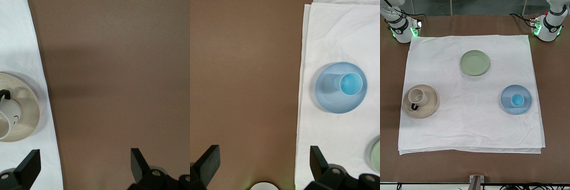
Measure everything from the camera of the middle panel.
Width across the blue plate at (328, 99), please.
21.4 cm
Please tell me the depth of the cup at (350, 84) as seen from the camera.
54.5 cm
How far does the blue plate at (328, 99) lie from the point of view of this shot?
59.2 cm
